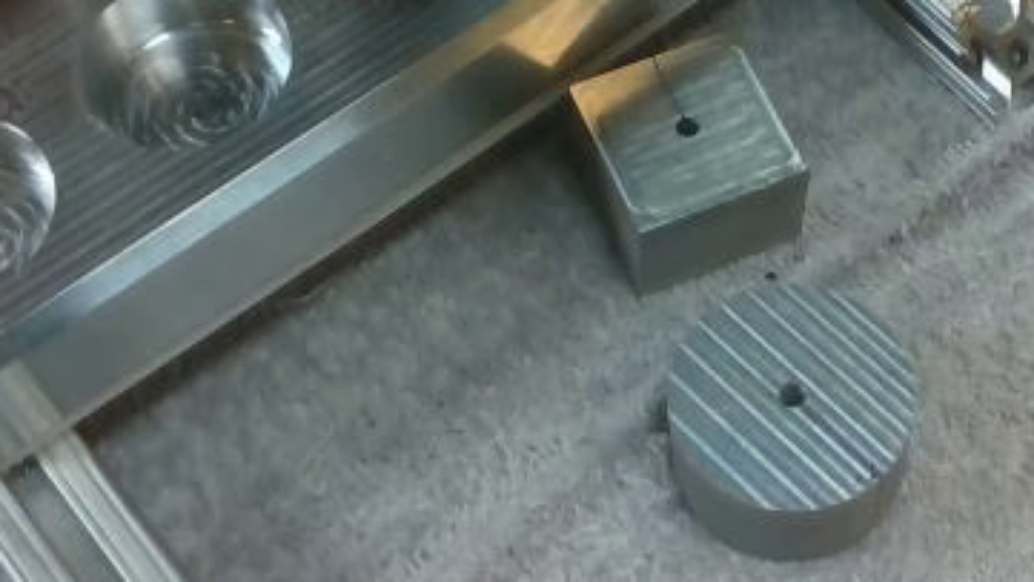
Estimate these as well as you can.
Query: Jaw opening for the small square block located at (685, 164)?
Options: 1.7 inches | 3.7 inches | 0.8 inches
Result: 1.7 inches
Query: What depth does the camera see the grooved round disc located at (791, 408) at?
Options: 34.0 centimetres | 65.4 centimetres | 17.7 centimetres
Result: 34.0 centimetres
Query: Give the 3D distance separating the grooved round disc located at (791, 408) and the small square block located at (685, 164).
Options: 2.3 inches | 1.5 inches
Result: 2.3 inches
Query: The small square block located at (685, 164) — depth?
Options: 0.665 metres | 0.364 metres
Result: 0.364 metres
